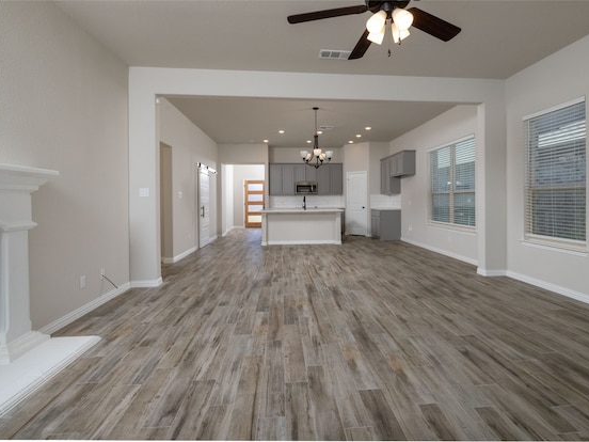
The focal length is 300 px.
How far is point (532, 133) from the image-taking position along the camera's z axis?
4065mm

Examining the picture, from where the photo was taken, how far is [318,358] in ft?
7.21

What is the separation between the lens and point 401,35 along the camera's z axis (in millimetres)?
2071

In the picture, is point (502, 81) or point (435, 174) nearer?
point (502, 81)

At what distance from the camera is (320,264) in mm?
5515

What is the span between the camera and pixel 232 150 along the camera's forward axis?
9428 millimetres

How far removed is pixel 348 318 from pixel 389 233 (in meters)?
6.06

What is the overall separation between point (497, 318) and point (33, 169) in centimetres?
409

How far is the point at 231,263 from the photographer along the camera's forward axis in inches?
226

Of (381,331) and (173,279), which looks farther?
(173,279)

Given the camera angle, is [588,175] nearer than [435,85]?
Yes

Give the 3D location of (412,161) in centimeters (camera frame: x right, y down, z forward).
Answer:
(301, -151, 764)

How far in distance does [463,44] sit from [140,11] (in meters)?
3.45

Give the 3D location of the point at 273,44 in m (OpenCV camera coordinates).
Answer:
(-0.23, -2.02, 3.48)

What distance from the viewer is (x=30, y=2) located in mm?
2517

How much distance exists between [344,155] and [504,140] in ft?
19.0

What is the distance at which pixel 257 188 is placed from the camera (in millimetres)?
13013

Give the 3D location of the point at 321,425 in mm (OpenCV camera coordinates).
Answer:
(139, 1031, 1528)

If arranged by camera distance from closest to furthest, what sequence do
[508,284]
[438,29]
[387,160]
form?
[438,29] < [508,284] < [387,160]

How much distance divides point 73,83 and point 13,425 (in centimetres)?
287

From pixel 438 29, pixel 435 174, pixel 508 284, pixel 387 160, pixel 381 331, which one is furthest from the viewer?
pixel 387 160

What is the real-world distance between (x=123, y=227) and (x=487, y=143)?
524cm

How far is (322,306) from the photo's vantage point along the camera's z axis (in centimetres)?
328
